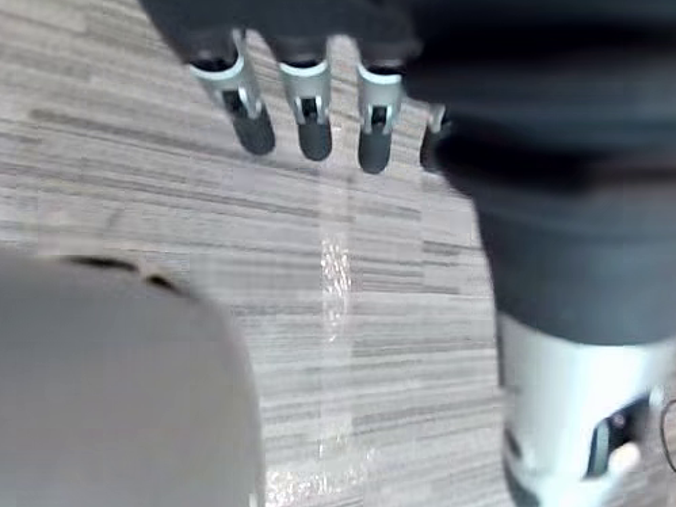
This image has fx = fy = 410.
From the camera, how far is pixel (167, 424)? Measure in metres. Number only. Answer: 0.143
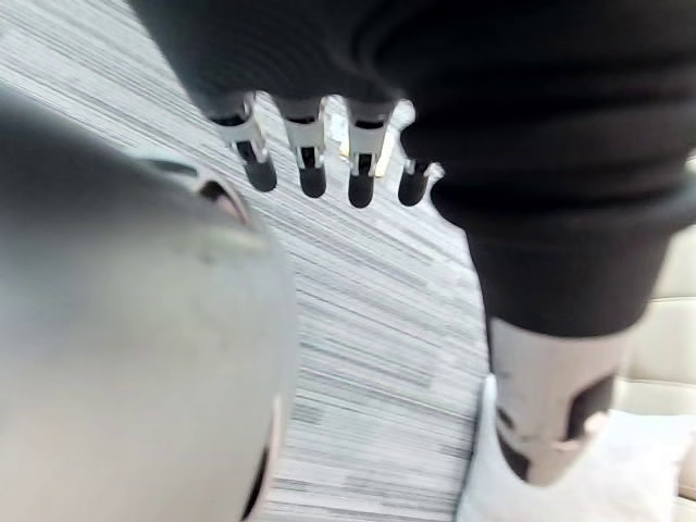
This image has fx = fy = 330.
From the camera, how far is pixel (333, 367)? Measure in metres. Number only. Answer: 0.665
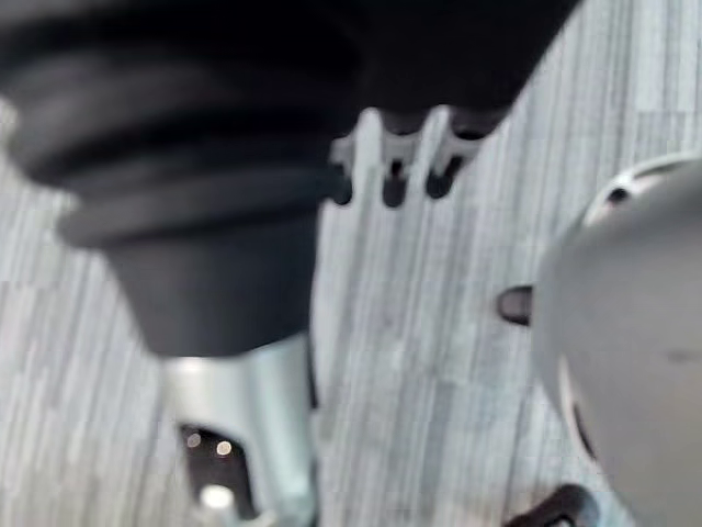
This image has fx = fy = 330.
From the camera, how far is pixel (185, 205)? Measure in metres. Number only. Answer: 0.040
